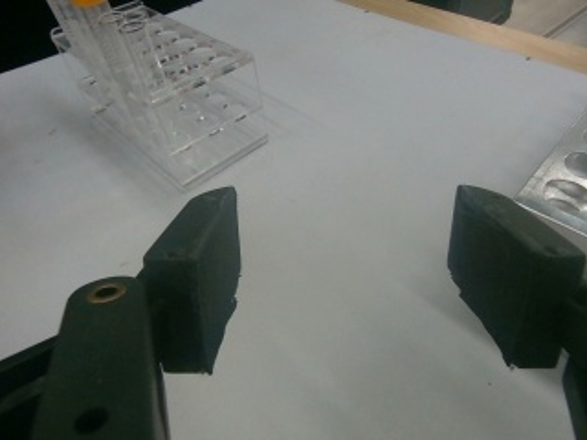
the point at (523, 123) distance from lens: 30.3 cm
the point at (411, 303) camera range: 21.0 cm
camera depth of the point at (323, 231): 25.0 cm
